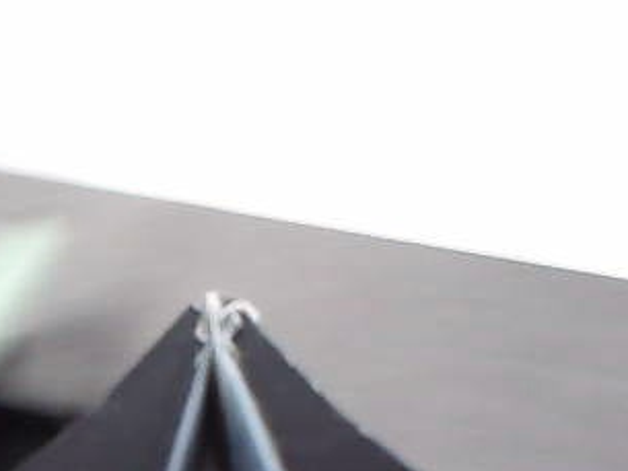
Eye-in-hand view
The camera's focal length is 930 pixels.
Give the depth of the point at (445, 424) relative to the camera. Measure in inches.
27.4 inches
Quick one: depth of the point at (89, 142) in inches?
35.3 inches
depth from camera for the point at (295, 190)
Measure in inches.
34.8 inches
